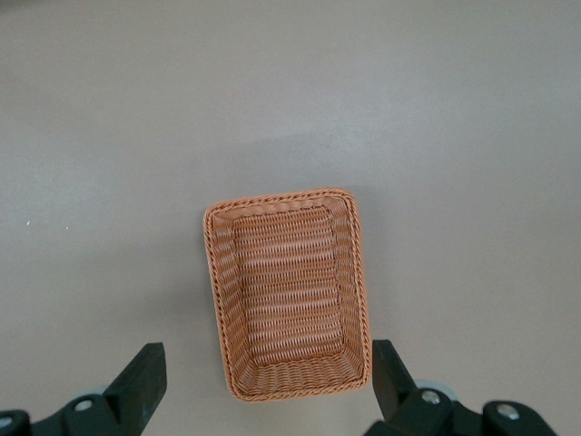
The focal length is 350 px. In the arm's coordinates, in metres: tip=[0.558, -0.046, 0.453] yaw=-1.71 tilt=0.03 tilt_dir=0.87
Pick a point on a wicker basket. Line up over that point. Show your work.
Wicker basket: at (283, 252)
Spot straight below the gripper: (290, 228)
Gap right in the picture ≈ -0.012 m
Gap up in the picture ≈ -0.041 m
Picture right, in the arm's axes = (cos(yaw), sin(yaw)) = (cos(-1.71), sin(-1.71)) = (-0.139, -0.990)
Picture up, in the arm's axes = (-sin(yaw), cos(yaw)) = (0.990, -0.139)
Move = gap right × picture right + gap up × picture up = -0.012 × (-0.139, -0.990) + (-0.041) × (0.990, -0.139) = (-0.039, 0.018) m
Goal = tip + move = (0.558, -0.046) + (-0.039, 0.018) = (0.519, -0.028) m
Length of the move = √((-0.039)² + 0.018²) = 0.043 m
Already lined up (within 0.02 m)? 0.043 ≥ 0.02, so no
